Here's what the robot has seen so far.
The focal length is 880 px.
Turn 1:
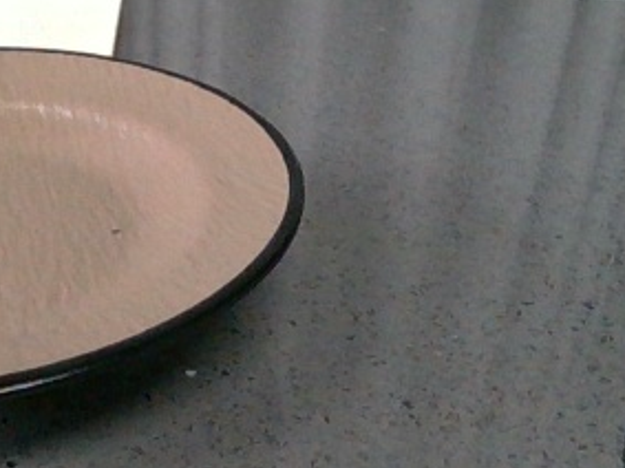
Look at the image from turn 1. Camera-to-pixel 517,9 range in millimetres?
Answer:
about 671 millimeters
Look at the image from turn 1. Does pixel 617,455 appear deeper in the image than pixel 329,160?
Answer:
no
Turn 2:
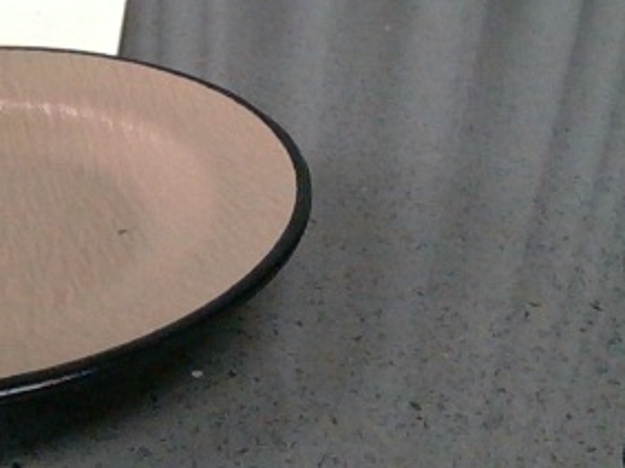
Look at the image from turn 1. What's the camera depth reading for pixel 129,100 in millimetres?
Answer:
about 344 millimeters
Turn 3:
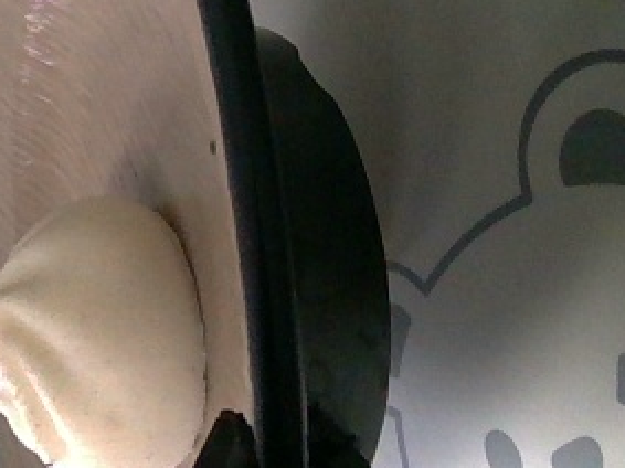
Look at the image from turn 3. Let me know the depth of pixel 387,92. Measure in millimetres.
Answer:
about 180 millimeters
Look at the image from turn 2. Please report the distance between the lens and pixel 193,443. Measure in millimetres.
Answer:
about 242 millimeters
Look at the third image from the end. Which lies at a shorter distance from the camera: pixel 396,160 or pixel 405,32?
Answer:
pixel 396,160
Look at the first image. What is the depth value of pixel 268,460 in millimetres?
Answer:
about 241 millimeters
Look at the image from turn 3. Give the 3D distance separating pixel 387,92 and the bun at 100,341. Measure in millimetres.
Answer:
about 76 millimeters
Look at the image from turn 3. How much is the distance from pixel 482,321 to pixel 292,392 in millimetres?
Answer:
about 88 millimeters
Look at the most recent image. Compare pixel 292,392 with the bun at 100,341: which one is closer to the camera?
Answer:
pixel 292,392
